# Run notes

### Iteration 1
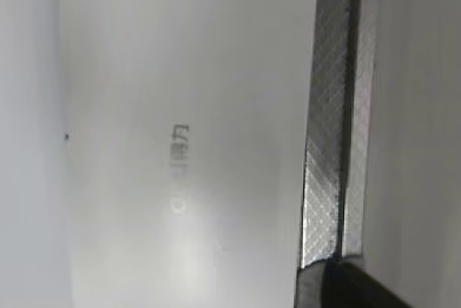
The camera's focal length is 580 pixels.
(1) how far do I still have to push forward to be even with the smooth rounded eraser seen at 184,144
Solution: 41 mm

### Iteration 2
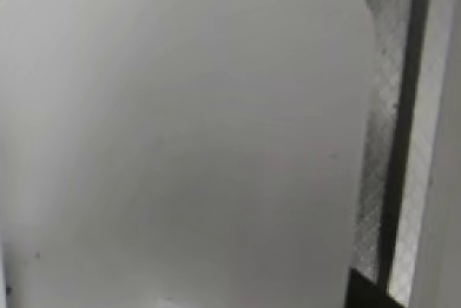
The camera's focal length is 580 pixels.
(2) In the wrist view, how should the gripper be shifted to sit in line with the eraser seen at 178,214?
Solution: 5 mm to the right; 28 mm up

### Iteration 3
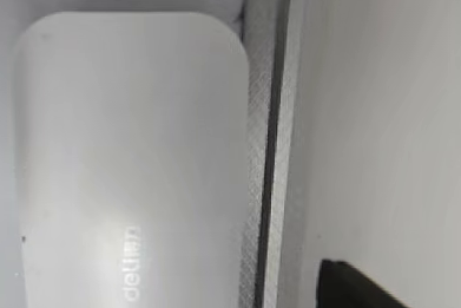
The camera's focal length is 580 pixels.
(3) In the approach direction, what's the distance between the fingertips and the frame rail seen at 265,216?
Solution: 73 mm
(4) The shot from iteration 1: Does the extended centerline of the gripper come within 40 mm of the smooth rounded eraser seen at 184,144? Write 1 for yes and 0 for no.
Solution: 1
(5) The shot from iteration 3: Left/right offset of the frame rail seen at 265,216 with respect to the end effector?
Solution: 41 mm to the right
